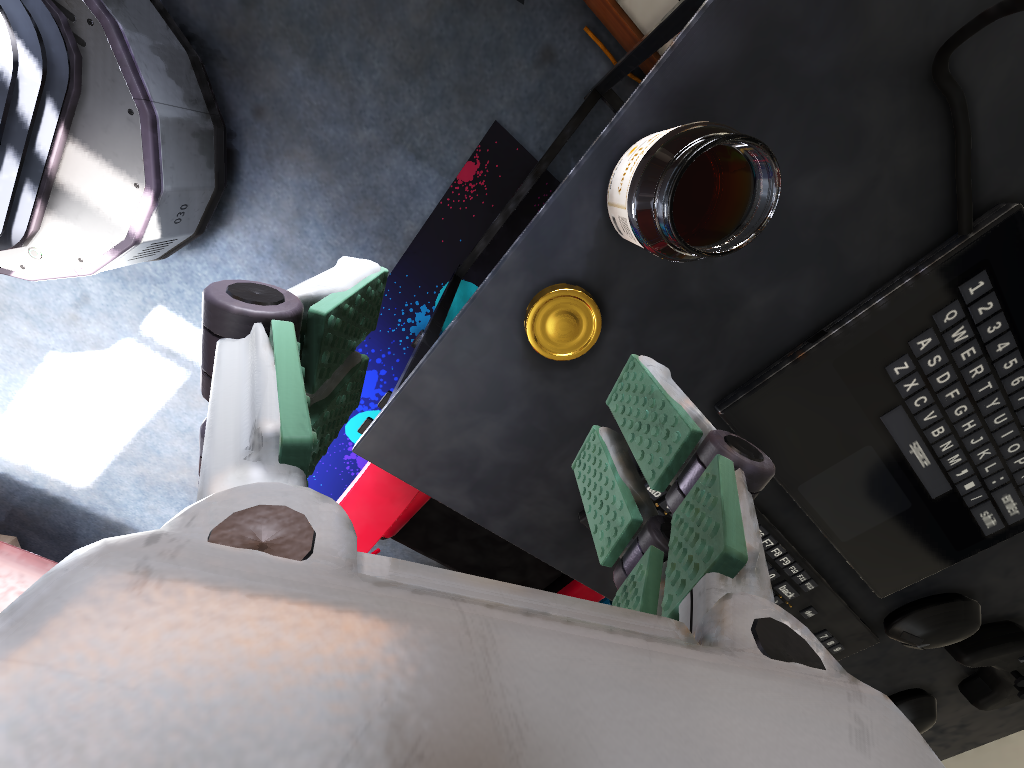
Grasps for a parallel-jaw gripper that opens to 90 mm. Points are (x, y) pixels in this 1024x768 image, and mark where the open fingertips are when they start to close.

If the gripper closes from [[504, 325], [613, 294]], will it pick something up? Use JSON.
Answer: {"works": true}

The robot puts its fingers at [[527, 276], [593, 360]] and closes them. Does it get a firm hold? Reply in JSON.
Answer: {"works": true}

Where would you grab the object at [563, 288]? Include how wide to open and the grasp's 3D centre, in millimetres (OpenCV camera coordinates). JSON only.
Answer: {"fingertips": [[515, 341], [609, 300]], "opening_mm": 78, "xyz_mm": [38, -49, 314]}

